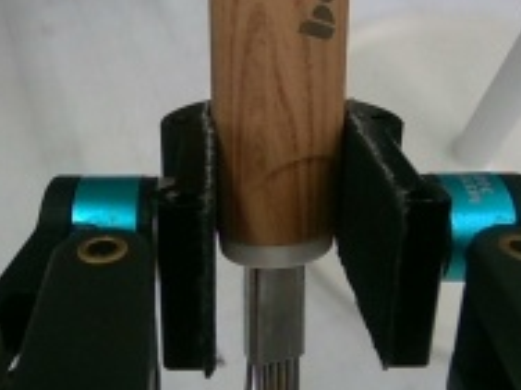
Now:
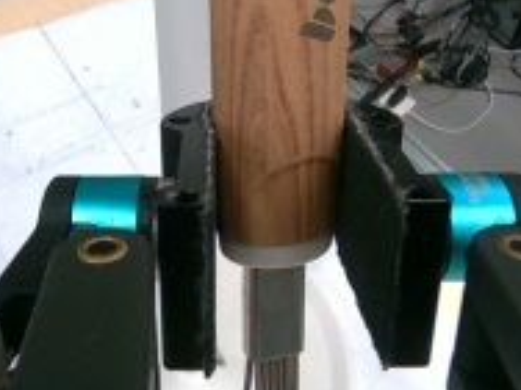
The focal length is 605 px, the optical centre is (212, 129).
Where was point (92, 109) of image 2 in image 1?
out of view
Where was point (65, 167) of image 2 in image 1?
out of view
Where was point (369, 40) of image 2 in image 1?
out of view
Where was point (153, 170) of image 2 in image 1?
out of view
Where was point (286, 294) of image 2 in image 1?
on the gripper
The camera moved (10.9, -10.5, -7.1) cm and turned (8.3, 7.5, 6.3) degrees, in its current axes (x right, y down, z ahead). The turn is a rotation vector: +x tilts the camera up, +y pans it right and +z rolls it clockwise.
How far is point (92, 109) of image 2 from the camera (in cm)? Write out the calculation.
Match in image 1: out of view, so can't triangulate
Depth by eye ≈ 57.4 cm
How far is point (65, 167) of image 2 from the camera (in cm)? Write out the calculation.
Match in image 1: out of view, so can't triangulate
Depth by eye ≈ 52.3 cm
